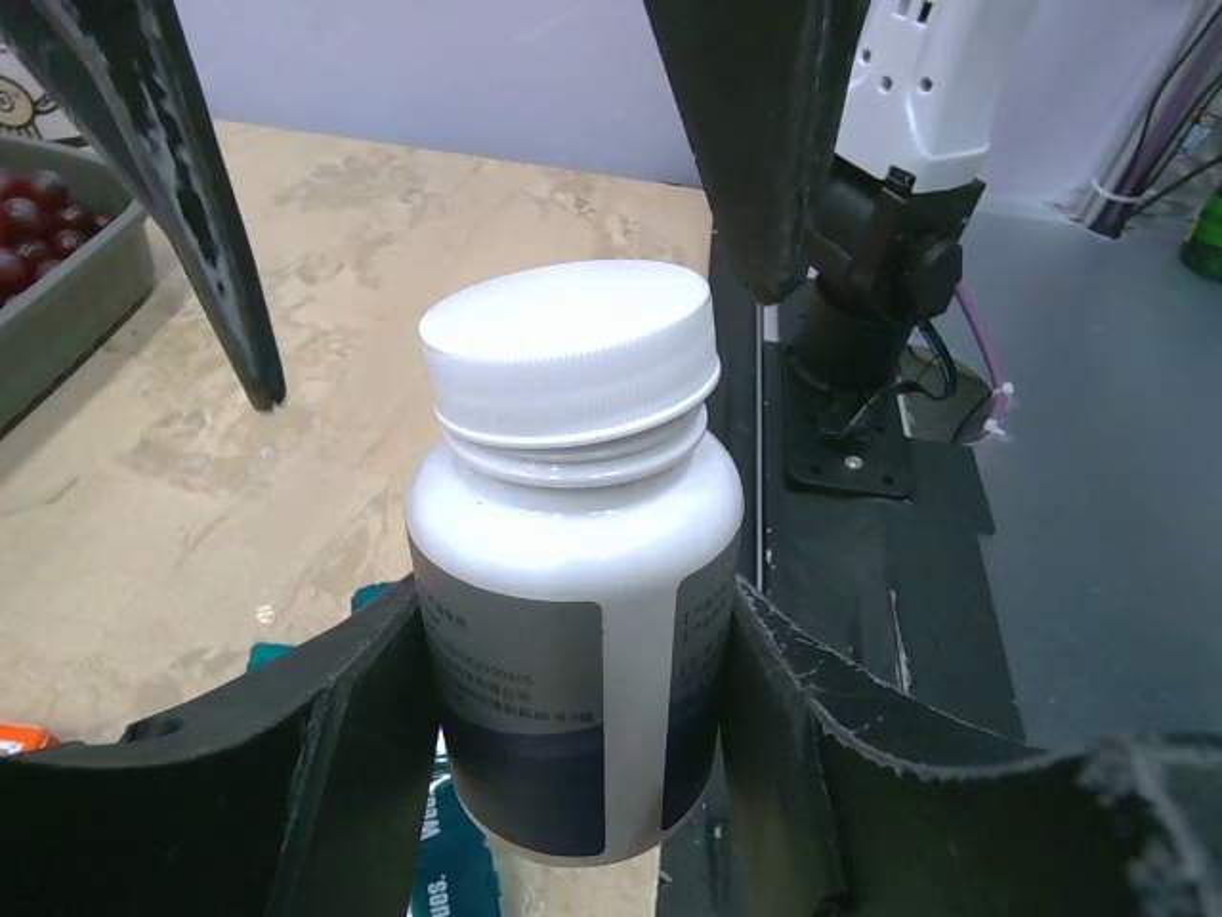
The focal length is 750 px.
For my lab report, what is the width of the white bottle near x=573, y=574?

Probably around 4.4 centimetres.

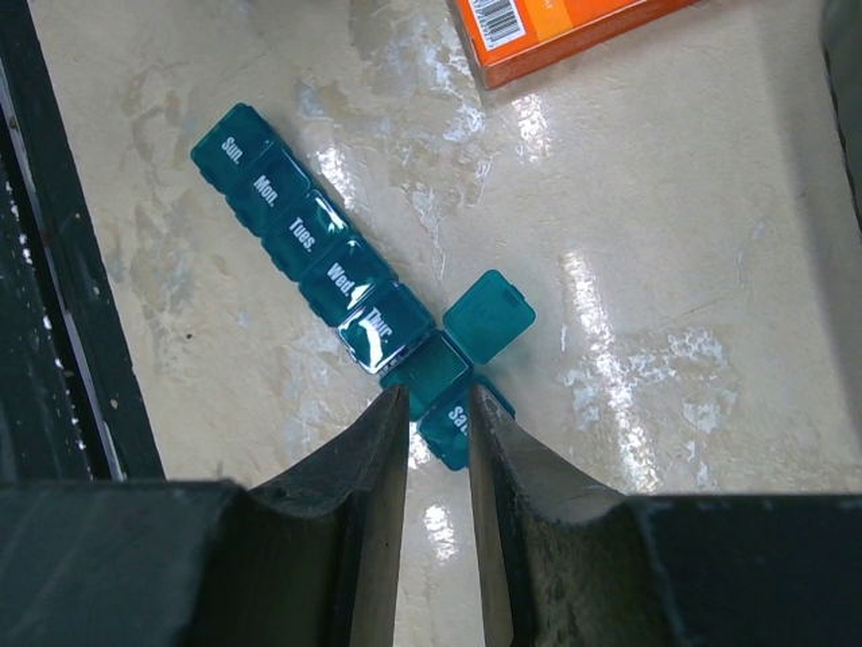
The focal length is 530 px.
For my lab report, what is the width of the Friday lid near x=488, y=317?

Probably around 2.8 centimetres.

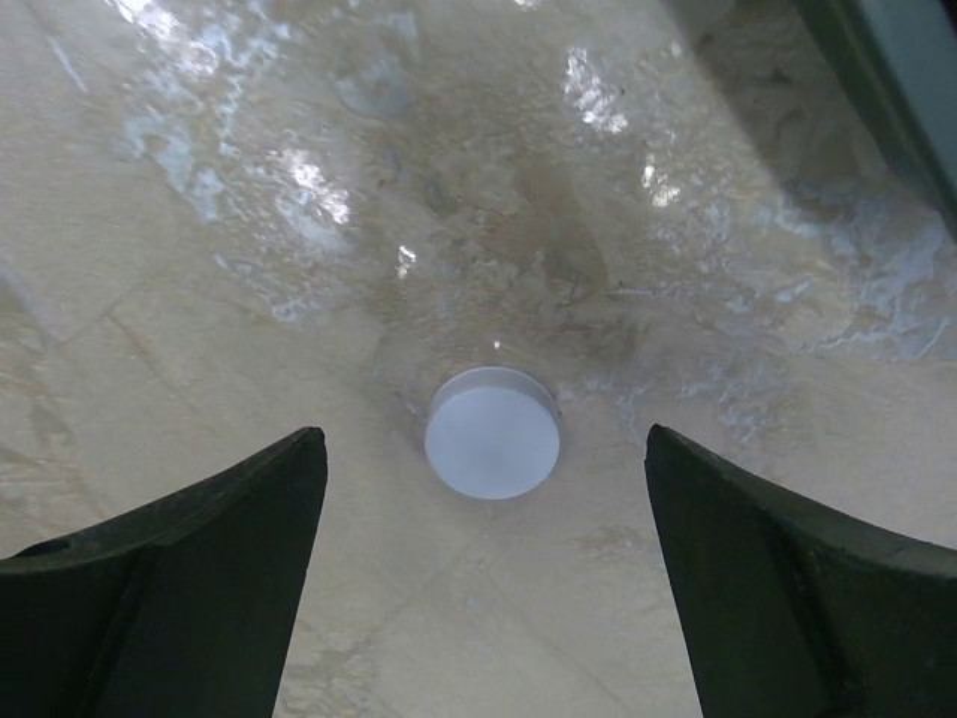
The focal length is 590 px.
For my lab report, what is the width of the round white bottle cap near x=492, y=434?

Probably around 3.8 centimetres.

